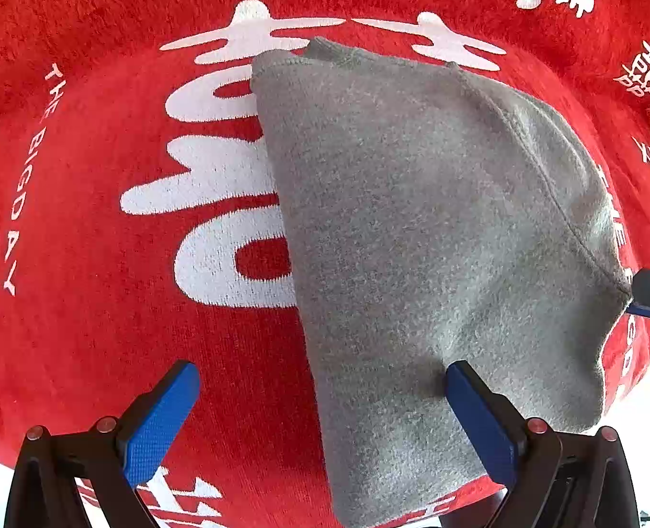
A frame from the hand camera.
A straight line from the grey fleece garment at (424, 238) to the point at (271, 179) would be 100 millimetres long.
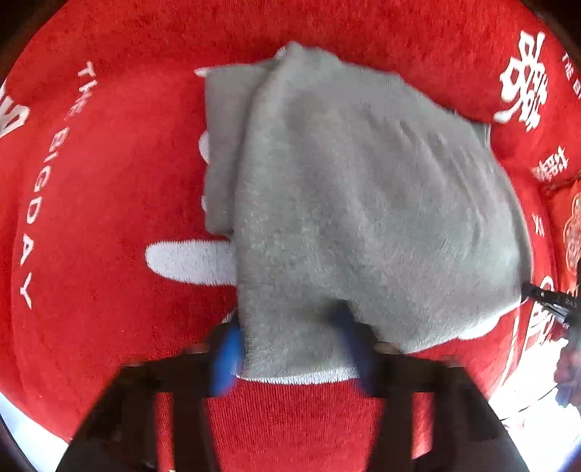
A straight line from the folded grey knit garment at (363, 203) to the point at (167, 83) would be 211 millimetres long.
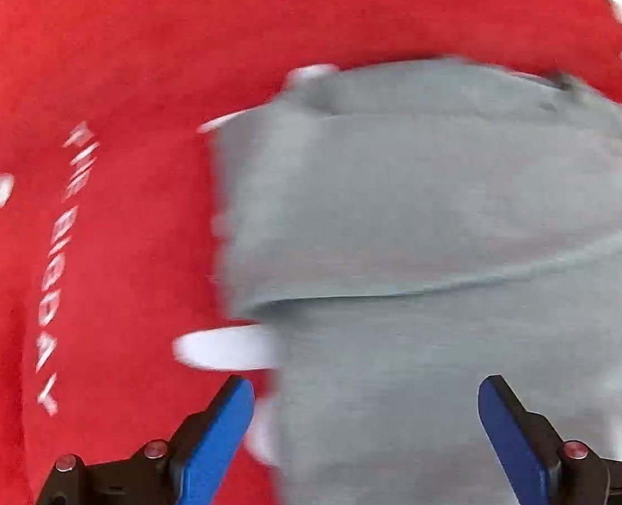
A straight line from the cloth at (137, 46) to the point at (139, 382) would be 249 millimetres long.
